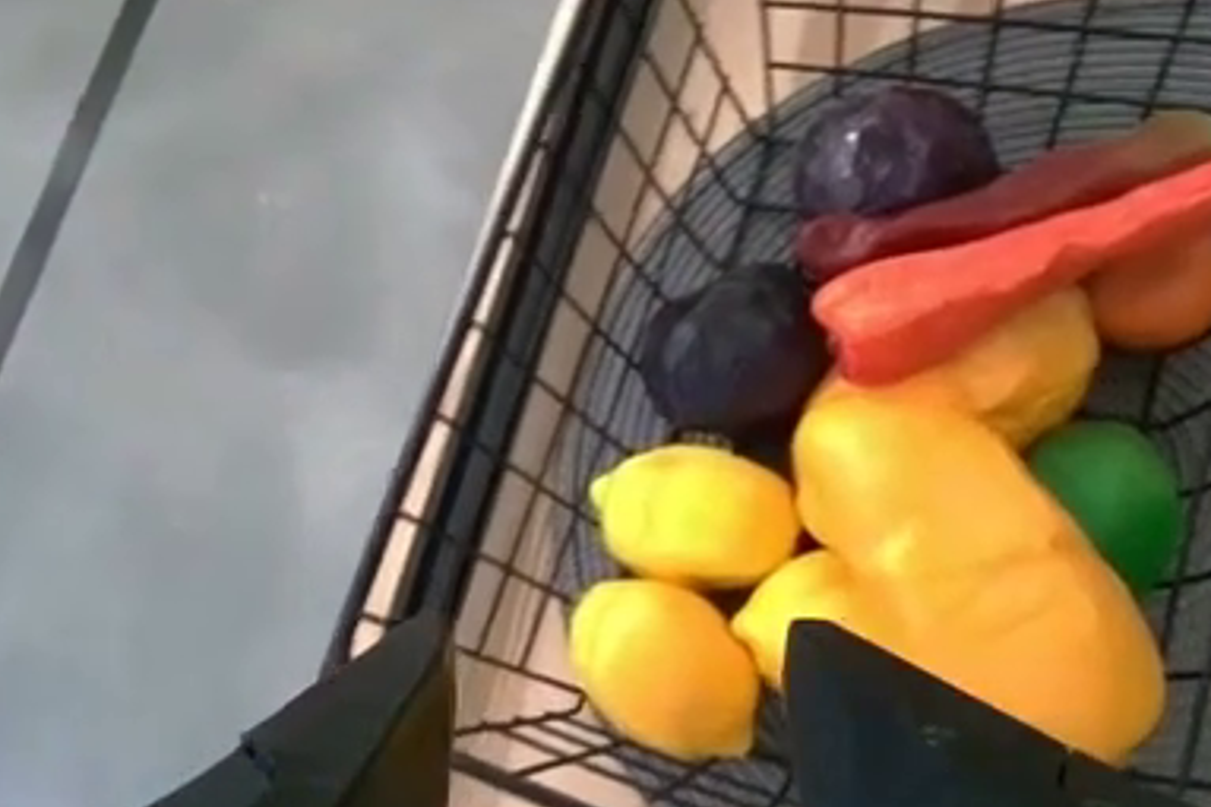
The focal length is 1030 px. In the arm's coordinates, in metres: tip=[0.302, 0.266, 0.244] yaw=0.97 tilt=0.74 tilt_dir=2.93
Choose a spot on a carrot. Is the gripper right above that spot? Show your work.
Carrot: at (1095, 223)
Going straight down, the gripper lands at: (829, 783)
Gap right in the image ≈ 0.091 m
Gap up in the image ≈ 0.143 m
Image right, in the arm's axes = (cos(yaw), sin(yaw)) = (cos(0.97), sin(0.97)) = (0.565, 0.825)
Image up, in the arm's axes = (-sin(yaw), cos(yaw)) = (-0.825, 0.565)
Move = gap right × image right + gap up × image up = 0.091 × (0.565, 0.825) + 0.143 × (-0.825, 0.565) = (-0.067, 0.156) m
Target = tip + move = (0.302, 0.266) + (-0.067, 0.156) = (0.235, 0.422) m
Length of the move = √((-0.067)² + 0.156²) = 0.170 m
Lined up (within 0.02 m)? 0.170 ≥ 0.02, so no
